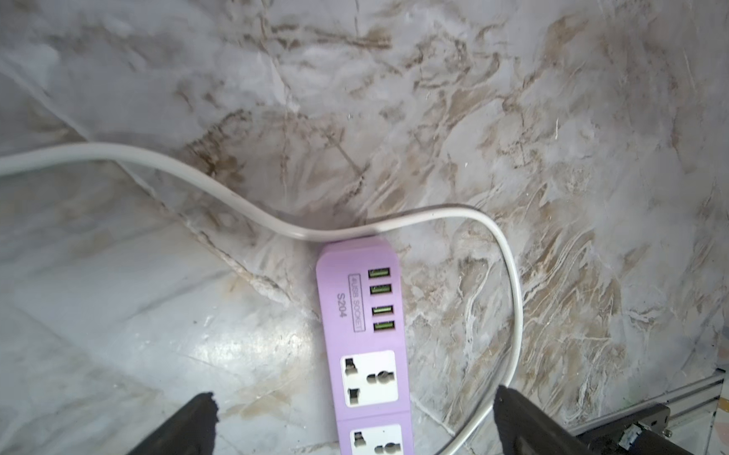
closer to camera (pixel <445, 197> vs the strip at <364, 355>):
The strip at <364, 355>
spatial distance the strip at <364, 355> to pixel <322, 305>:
4.0 cm
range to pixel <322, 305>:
16.3 cm
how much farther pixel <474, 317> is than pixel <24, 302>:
12.0 cm
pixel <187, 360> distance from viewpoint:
16.1 cm
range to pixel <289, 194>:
17.9 cm
